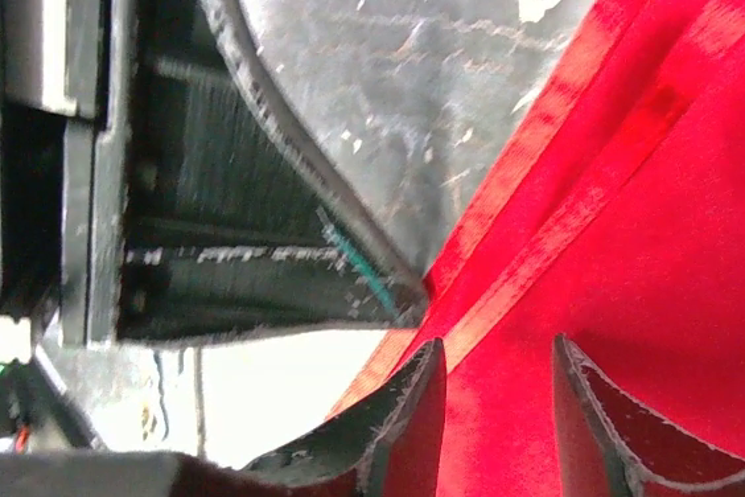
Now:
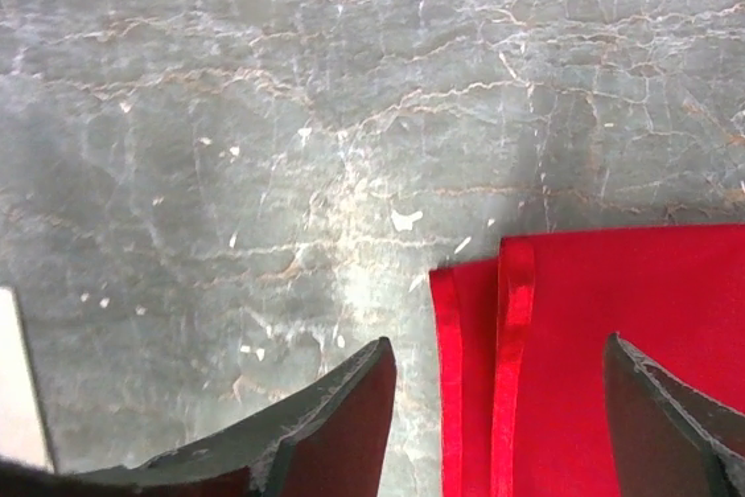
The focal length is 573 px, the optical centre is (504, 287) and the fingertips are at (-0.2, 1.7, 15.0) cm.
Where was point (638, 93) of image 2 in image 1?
out of view
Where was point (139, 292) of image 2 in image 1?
[281, 47]
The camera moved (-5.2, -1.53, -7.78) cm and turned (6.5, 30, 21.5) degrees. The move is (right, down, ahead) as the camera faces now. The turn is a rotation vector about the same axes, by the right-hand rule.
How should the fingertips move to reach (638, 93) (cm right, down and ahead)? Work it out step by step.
Match in image 1: out of view, so can't triangulate
Estimated depth ≈ 19.9 cm
Right of the camera = (x − centre x) × depth ÷ focal length = (638 − 504) × 19.9 ÷ 573 = 4.7 cm
Down from the camera = (y − centre y) × depth ÷ focal length = (93 − 287) × 19.9 ÷ 573 = -6.7 cm
From the fingertips = (right, down, depth) − fingertips = (4.7, -6.7, 19.9) − (-0.2, 1.7, 15.0) = (4.9, -8.4, 4.9) cm
Between the fingers? no
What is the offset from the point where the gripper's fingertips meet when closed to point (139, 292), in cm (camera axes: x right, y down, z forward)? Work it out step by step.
Match in image 1: (281, 47)
Lens distortion: small
Without the rotation = (281, 47) rotated by (-6.5, -30, -21.5) degrees = (-298, 233)
Shift in x = -298 − 139 = -437 px
Pixels from centre = -298 − 504 = -802 px
Depth = (focal length × move right − pixels from centre × move ahead) ÷ shift = (573 × (-5.2) − (-802) × (-7.78)) ÷ (-437) = (-2979.6 − 6239.56) ÷ (-437) = -9219.16 ÷ (-437) = 21.1 cm
Right of the camera ≈ -13.6 cm
Down from the camera ≈ 0.2 cm
From the fingertips = (right, down, depth) − fingertips = (-13.6, 0.2, 21.1) − (-0.2, 1.7, 15.0) = (-13.4, -1.5, 6.1) cm
Between the fingers? no
